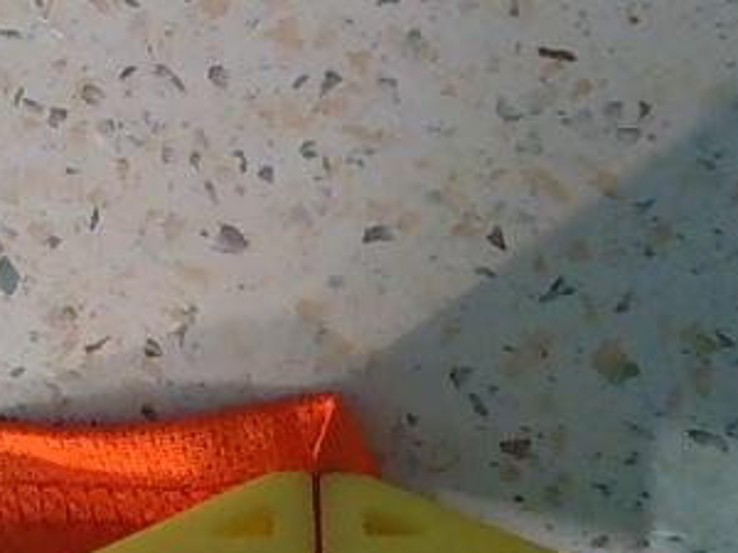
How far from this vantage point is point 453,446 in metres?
0.103

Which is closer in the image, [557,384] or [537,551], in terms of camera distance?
[537,551]

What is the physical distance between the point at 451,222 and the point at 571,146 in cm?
1.4

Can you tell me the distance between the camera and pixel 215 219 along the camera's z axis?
102 mm

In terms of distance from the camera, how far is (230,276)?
10.3 centimetres

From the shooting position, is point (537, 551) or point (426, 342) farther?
point (426, 342)

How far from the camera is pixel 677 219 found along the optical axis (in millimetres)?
93

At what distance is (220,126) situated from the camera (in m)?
0.100

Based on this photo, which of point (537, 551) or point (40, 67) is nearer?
point (537, 551)

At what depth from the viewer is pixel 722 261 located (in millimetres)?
93

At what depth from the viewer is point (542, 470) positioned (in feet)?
0.333

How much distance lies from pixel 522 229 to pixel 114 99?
0.045 m

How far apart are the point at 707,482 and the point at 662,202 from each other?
28mm

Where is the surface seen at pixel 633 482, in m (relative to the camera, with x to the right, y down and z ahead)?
(0.026, 0.020, 0.100)

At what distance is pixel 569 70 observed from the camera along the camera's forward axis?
0.299 feet

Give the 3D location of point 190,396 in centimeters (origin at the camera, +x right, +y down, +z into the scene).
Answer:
(-2.0, 1.3, 10.8)

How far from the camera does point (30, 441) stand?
4.39 inches

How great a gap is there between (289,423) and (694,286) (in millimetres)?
43

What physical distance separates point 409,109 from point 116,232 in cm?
3.5

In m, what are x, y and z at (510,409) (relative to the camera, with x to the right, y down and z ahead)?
(0.014, 0.013, 0.101)

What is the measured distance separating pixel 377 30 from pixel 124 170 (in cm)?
3.2
